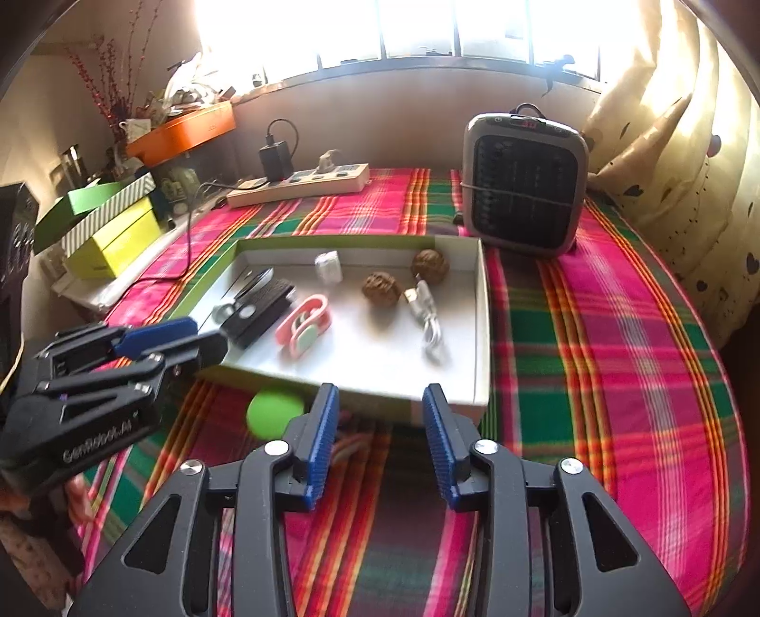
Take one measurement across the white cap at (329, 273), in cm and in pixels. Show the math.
Actual span ≈ 2.7 cm
Endpoints: (324, 253), (332, 285)
Span in the image = √((332 - 324)² + (285 - 253)²) = 33 px
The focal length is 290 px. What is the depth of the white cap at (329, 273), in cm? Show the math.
Depth = focal length × actual span / span in the image = 290 × 2.7 / 33 = 23.7 cm
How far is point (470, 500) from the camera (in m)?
0.065
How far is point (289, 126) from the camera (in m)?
0.513
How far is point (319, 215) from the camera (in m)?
0.361
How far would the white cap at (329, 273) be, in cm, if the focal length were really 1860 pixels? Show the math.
Depth = focal length × actual span / span in the image = 1860 × 2.7 / 33 = 152.2 cm
